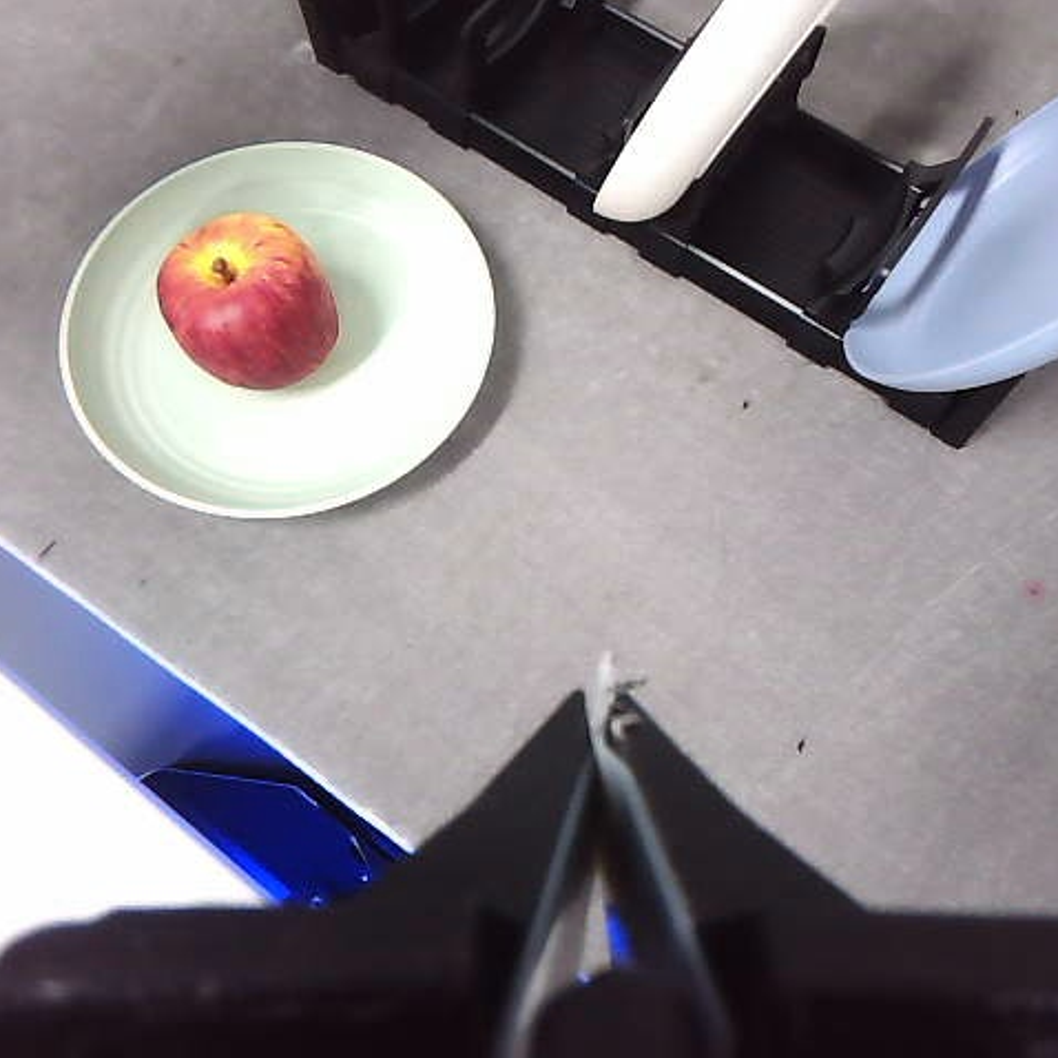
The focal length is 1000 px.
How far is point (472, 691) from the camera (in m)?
0.44
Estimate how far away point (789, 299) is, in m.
0.51
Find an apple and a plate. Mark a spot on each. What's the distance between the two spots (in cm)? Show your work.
Apple: at (246, 297), depth ≈ 42.0 cm
Plate: at (406, 330), depth ≈ 49.2 cm
Offset across the image ≈ 5.2 cm
Depth offset = 49.2 - 42.0 = 7.2 cm
Distance = √(offset across the image² + depth offset²) = √(5.2² + 7.2²) = 8.9 cm
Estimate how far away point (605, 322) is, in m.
0.51
